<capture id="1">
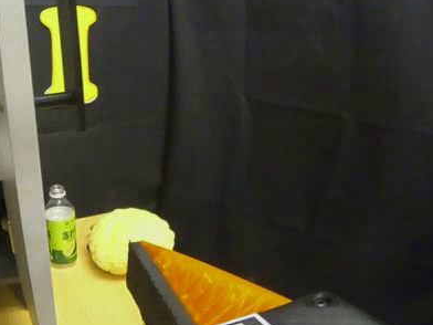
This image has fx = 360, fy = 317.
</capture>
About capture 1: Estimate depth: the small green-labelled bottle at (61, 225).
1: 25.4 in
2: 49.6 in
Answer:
1: 25.4 in
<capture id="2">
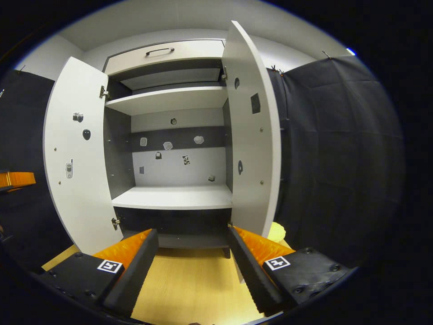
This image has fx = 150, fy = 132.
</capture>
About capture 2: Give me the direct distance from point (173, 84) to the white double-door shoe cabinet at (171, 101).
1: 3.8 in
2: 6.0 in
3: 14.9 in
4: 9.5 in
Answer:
4: 9.5 in
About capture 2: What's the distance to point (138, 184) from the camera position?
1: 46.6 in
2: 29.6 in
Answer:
2: 29.6 in
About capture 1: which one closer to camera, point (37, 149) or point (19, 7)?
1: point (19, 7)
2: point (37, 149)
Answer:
1: point (19, 7)
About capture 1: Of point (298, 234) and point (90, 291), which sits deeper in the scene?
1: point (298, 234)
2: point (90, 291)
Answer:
1: point (298, 234)
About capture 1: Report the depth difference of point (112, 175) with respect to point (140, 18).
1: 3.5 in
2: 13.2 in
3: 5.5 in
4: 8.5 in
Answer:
3: 5.5 in
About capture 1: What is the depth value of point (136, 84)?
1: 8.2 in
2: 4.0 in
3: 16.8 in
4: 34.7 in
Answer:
4: 34.7 in
